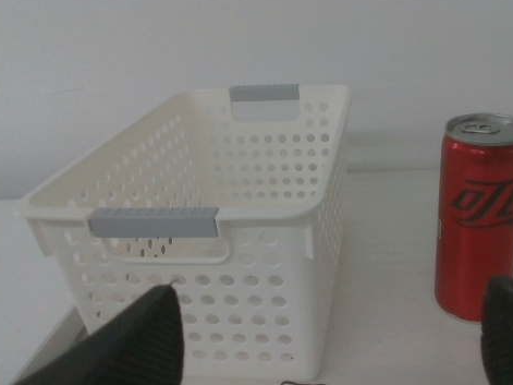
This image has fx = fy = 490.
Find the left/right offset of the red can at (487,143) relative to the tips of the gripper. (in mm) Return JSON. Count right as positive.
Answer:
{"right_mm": 100}
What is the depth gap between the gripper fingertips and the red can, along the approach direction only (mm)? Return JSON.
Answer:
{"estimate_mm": 189}
